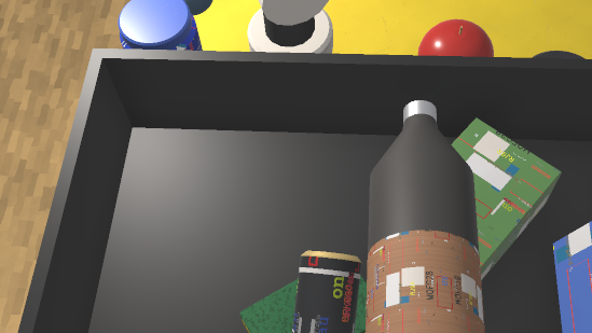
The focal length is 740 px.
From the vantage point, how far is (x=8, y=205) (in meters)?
1.654

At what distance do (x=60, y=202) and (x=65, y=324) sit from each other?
0.106m

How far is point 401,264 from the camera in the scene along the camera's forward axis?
0.541m

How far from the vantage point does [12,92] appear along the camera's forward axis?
71.74 inches

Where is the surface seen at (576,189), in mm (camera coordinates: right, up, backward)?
(282, -23, -739)

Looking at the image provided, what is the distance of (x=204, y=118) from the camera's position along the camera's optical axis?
78.1 centimetres

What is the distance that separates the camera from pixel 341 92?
28.59 inches

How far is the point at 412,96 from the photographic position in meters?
0.724

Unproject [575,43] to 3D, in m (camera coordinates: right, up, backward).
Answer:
(0.316, 0.139, -0.839)

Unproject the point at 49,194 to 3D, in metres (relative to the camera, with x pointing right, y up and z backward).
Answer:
(-0.557, -0.063, -1.663)

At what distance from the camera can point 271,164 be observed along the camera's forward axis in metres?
0.773

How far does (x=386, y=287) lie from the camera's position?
1.765 feet

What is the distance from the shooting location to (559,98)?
710 mm
